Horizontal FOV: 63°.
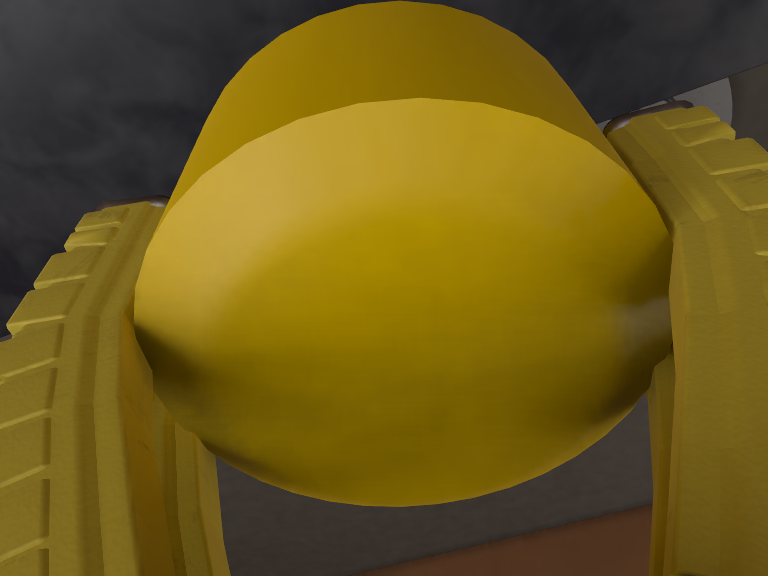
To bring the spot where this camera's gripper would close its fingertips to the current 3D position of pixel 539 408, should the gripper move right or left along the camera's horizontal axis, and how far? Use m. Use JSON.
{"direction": "right", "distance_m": 0.024}

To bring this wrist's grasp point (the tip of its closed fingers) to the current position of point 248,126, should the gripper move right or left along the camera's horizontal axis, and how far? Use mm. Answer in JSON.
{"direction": "left", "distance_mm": 23}

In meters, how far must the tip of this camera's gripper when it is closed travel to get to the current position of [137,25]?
0.352

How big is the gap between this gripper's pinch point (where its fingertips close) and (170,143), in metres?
0.368

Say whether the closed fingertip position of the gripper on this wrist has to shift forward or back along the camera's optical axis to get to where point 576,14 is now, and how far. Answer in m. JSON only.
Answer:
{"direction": "forward", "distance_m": 0.272}

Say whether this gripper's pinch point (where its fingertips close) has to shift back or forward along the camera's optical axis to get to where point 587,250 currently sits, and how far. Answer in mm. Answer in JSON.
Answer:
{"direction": "back", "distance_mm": 54}

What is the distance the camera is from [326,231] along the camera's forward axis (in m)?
0.088

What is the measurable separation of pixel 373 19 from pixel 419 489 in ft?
0.299

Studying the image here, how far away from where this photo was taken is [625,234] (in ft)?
0.311

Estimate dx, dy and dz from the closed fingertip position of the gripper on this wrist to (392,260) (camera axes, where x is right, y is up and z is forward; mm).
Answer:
(-2, -7, -55)

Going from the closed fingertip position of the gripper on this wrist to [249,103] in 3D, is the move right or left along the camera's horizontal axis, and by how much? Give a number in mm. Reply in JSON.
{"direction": "left", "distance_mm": 25}

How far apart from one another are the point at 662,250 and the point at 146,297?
0.273 feet

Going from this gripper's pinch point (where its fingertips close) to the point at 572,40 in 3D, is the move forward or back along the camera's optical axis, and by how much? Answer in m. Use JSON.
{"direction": "forward", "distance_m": 0.283}

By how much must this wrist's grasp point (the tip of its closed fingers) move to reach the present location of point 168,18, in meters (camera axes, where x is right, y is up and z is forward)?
(-0.144, 0.165, 0.263)

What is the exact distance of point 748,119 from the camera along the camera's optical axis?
127.9 centimetres

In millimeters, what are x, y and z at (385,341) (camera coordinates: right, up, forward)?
(0, -9, 100)

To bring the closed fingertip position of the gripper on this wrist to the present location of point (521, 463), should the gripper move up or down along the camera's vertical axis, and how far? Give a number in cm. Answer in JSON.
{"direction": "down", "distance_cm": 4.5}

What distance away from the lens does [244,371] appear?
104mm

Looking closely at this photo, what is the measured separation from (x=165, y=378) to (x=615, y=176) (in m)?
0.082

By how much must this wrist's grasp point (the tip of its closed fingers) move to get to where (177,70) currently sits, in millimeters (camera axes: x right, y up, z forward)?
(-145, 139, 284)
